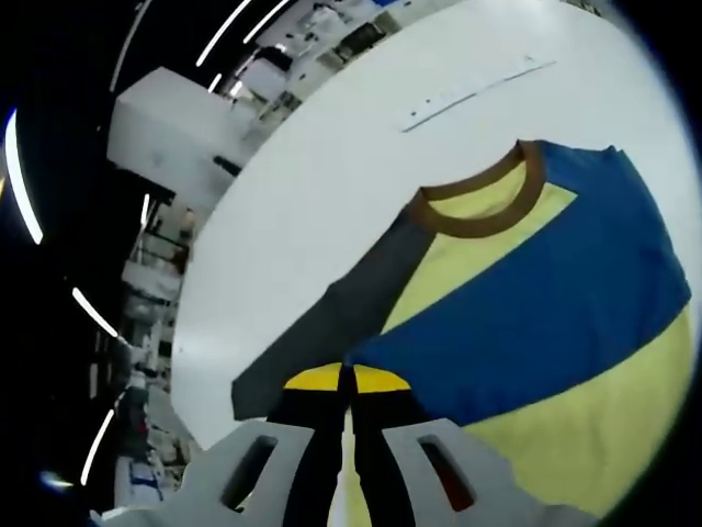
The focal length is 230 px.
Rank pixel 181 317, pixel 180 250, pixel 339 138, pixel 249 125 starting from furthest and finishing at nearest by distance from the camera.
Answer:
pixel 180 250 > pixel 249 125 > pixel 181 317 > pixel 339 138

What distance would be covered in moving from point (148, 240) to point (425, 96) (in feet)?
18.687

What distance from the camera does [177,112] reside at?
5.502 feet

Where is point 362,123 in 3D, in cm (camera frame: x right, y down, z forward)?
(2.8, -25.8, 37.3)

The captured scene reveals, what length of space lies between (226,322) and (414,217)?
1.604ft

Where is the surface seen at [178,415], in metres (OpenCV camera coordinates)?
(-0.859, 0.771, 0.756)

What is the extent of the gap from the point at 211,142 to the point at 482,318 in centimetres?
277.3

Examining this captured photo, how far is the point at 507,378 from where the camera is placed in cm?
11.9

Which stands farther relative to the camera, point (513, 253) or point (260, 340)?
point (260, 340)

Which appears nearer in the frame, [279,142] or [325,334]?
[325,334]

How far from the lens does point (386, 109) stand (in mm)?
338

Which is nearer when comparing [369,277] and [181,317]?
[369,277]

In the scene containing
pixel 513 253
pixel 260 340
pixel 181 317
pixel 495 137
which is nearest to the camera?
pixel 513 253

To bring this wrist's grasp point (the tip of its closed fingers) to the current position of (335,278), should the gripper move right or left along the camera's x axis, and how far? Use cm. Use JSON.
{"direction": "left", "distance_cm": 2.6}

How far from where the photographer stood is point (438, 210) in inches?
8.22

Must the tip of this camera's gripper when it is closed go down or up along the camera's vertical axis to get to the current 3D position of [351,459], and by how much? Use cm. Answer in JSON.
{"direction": "down", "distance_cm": 14.0}

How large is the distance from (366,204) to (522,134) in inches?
8.26

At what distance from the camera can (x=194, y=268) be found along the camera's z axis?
3.682 ft

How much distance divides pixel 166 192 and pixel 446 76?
3.511 m

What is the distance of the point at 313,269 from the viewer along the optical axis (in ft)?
1.049

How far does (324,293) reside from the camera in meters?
0.283

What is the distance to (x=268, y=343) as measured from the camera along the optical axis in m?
0.341

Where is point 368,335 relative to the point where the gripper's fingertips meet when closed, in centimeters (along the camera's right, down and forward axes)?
(0.9, 1.4, 9.2)

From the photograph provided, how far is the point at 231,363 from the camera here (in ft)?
1.363

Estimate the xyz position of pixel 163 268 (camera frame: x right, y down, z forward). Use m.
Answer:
(-4.133, 0.099, 4.071)

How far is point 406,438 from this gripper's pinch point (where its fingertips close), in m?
0.077

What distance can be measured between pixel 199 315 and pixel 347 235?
2.468ft
